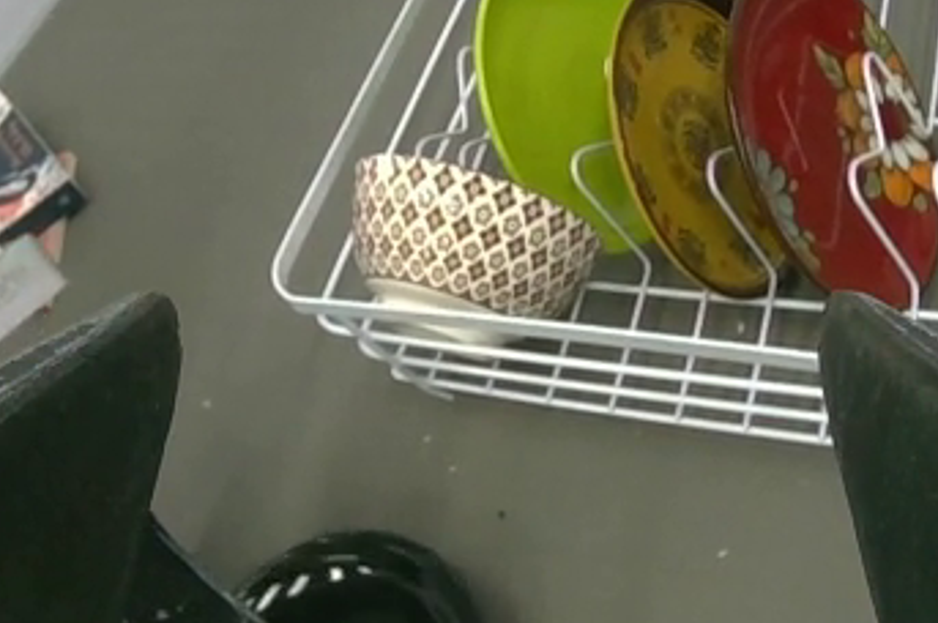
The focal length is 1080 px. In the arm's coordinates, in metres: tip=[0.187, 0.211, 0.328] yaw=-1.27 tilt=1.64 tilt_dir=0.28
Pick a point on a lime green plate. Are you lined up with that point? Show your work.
Lime green plate: at (553, 80)
Going straight down, the gripper lands: below the picture
Gap right in the picture: about -0.040 m
Gap up in the picture: about 0.286 m
Picture right, in the arm's axes = (cos(yaw), sin(yaw)) = (cos(-1.27), sin(-1.27)) = (0.296, -0.955)
Picture up, in the arm's axes = (-sin(yaw), cos(yaw)) = (0.955, 0.296)
Move = gap right * picture right + gap up * picture up = -0.040 * (0.296, -0.955) + 0.286 * (0.955, 0.296) = (0.261, 0.123) m
New position = tip + move = (0.187, 0.211) + (0.261, 0.123) = (0.448, 0.334) m
Distance to move = sqrt(0.261^2 + 0.123^2) = 0.289 m
Lined up (within 0.02 m)? 0.289 >= 0.02, so no
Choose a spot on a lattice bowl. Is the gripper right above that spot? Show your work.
Lattice bowl: at (474, 239)
Going straight down, the gripper lands: below the picture
Gap right in the picture: about -0.072 m
Gap up in the picture: about 0.188 m
Picture right, in the arm's axes = (cos(yaw), sin(yaw)) = (cos(-1.27), sin(-1.27)) = (0.296, -0.955)
Picture up, in the arm's axes = (-sin(yaw), cos(yaw)) = (0.955, 0.296)
Move = gap right * picture right + gap up * picture up = -0.072 * (0.296, -0.955) + 0.188 * (0.955, 0.296) = (0.158, 0.124) m
New position = tip + move = (0.187, 0.211) + (0.158, 0.124) = (0.345, 0.335) m
Distance to move = sqrt(0.158^2 + 0.124^2) = 0.201 m
Lined up (within 0.02 m)? 0.201 >= 0.02, so no
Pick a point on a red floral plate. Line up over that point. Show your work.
Red floral plate: at (827, 121)
Going straight down, the gripper lands: below the picture
Gap right in the picture: about 0.074 m
Gap up in the picture: about 0.241 m
Picture right, in the arm's axes = (cos(yaw), sin(yaw)) = (cos(-1.27), sin(-1.27)) = (0.296, -0.955)
Picture up, in the arm's axes = (-sin(yaw), cos(yaw)) = (0.955, 0.296)
Move = gap right * picture right + gap up * picture up = 0.074 * (0.296, -0.955) + 0.241 * (0.955, 0.296) = (0.252, 0.001) m
New position = tip + move = (0.187, 0.211) + (0.252, 0.001) = (0.439, 0.212) m
Distance to move = sqrt(0.252^2 + 0.001^2) = 0.252 m
Already lined up (within 0.02 m)? 0.252 >= 0.02, so no
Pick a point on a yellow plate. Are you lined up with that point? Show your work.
Yellow plate: at (690, 143)
Going straight down, the gripper lands: below the picture
Gap right in the picture: about 0.015 m
Gap up in the picture: about 0.261 m
Picture right, in the arm's axes = (cos(yaw), sin(yaw)) = (cos(-1.27), sin(-1.27)) = (0.296, -0.955)
Picture up, in the arm's axes = (-sin(yaw), cos(yaw)) = (0.955, 0.296)
Move = gap right * picture right + gap up * picture up = 0.015 * (0.296, -0.955) + 0.261 * (0.955, 0.296) = (0.254, 0.063) m
New position = tip + move = (0.187, 0.211) + (0.254, 0.063) = (0.441, 0.274) m
Distance to move = sqrt(0.254^2 + 0.063^2) = 0.262 m
Lined up (within 0.02 m)? 0.262 >= 0.02, so no
